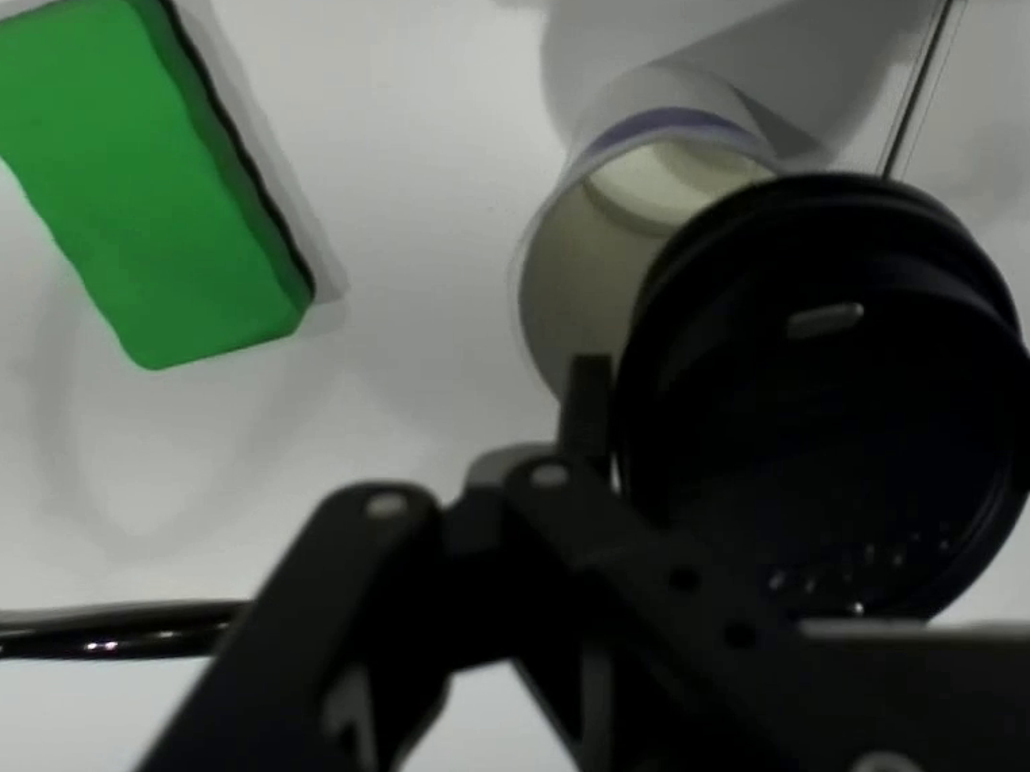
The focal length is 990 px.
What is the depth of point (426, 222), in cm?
29.8
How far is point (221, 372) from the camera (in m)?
0.323
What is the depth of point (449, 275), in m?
0.307
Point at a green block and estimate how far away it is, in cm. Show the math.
Position in the image: (131, 179)
Opposite edges: (41, 8), (218, 353)
Size in pixels = sqrt((218 - 41)**2 + (353 - 8)**2) = 388 px
Actual size ~ 10.3 cm
Depth = focal length * actual size / size in pixels = 990 * 10.3 / 388 = 26.3 cm
